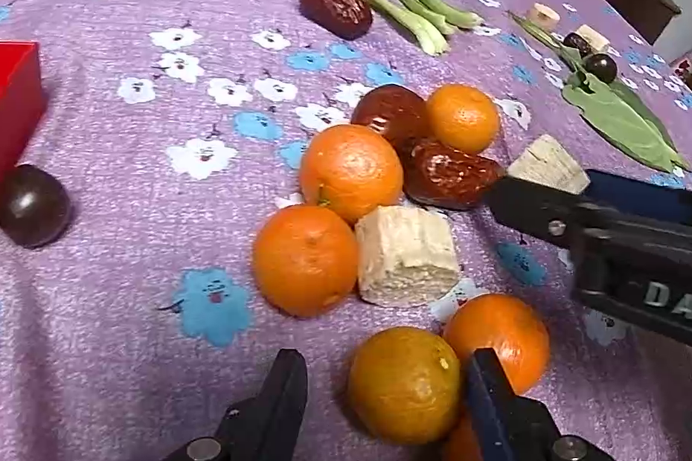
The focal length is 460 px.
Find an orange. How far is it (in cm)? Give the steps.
Pixel: (303, 252)
Edge pixels: (304, 205), (304, 317)
Size in pixels = 317 - 205 = 112 px
Real size ~ 3.3 cm
Distance from the camera = focal length * real size / size in pixels = 460 * 3.3 / 112 = 13.6 cm
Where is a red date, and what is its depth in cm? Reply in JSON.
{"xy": [332, 4], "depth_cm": 23.9}
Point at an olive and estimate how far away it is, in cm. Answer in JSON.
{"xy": [35, 208], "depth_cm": 11.4}
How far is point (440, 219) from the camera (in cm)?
14.6
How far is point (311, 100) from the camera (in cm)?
20.8
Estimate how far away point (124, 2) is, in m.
0.216
